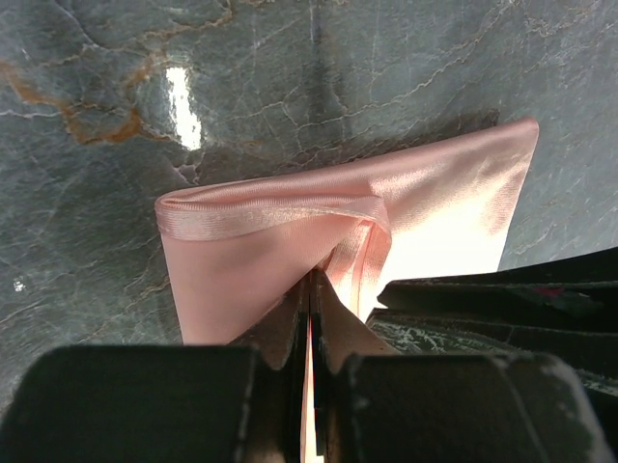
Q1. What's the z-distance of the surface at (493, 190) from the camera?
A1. 7.5 inches

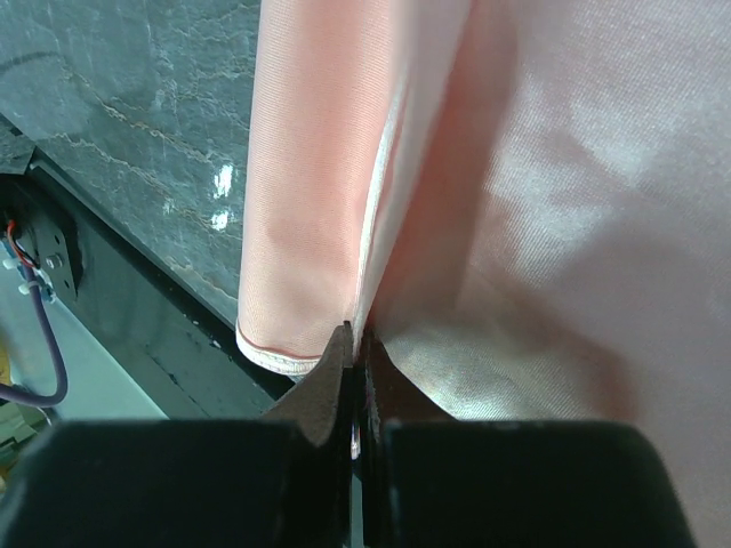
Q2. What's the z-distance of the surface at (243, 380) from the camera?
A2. 8.8 inches

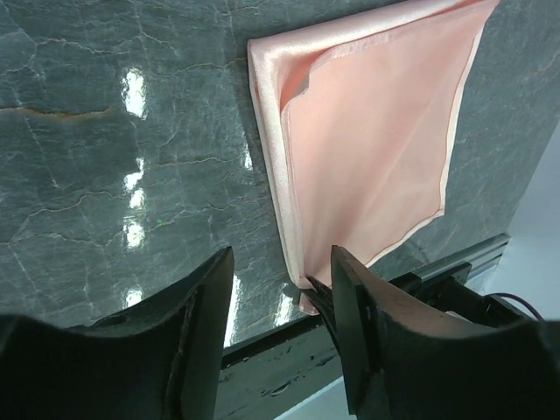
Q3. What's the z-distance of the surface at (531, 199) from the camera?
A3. 26.8 inches

